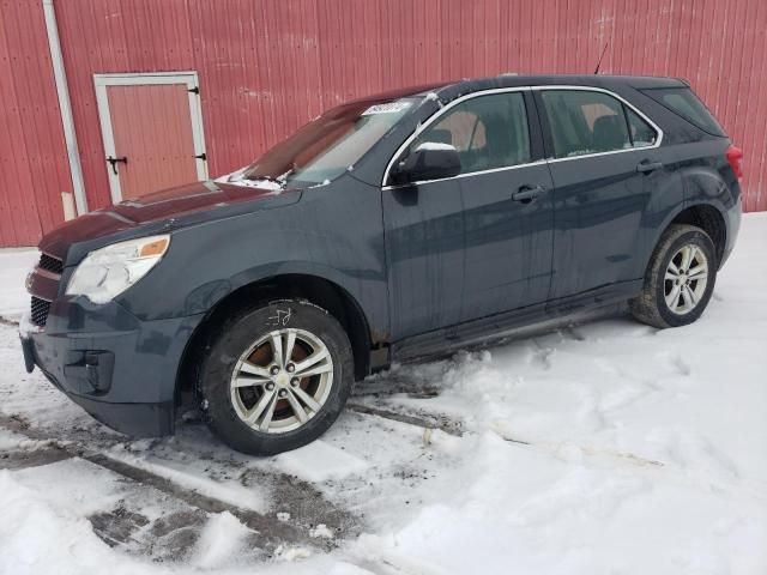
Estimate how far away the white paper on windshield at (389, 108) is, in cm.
320.9
